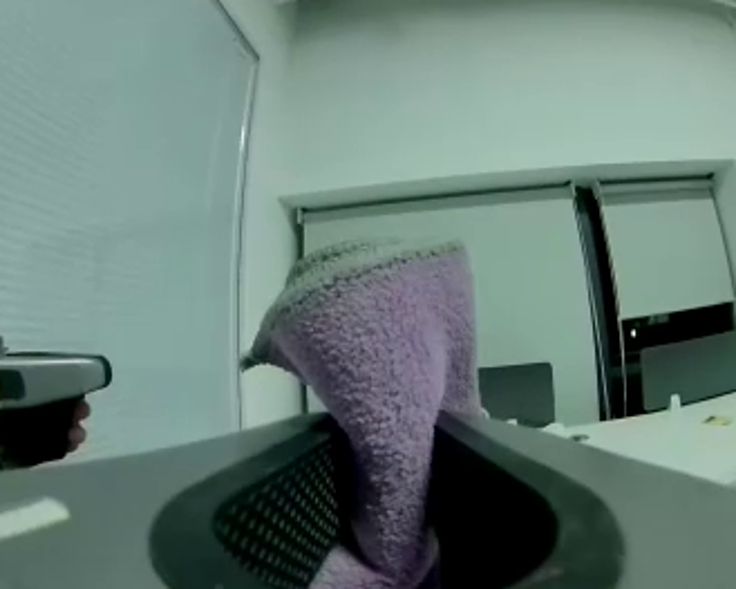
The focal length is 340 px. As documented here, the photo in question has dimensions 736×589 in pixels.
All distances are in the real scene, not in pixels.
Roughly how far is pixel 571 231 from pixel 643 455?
973 mm

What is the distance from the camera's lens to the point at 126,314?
31.37 inches

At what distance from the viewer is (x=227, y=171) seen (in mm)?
1200

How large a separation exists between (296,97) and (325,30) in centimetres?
49.6

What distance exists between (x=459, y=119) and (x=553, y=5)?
39.21 inches

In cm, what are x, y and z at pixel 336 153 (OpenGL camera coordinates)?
(-15.3, 65.2, -148.4)

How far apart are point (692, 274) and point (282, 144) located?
7.008 feet

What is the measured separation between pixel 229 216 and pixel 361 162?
0.624 meters

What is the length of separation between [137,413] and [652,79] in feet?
8.150

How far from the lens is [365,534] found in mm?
102

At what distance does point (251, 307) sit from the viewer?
51.53 inches

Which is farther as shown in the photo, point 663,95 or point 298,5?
point 298,5

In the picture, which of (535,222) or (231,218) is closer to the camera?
(231,218)

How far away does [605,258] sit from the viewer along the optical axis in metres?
1.355

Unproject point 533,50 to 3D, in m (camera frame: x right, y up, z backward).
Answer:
(0.821, 1.211, -1.311)

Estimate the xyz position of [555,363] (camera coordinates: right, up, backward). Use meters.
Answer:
(0.798, -0.314, -1.327)

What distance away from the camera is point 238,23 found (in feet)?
3.697

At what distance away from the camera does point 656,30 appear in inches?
45.44

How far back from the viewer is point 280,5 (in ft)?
4.889

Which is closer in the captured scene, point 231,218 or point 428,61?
point 231,218

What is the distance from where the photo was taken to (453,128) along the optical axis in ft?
4.483
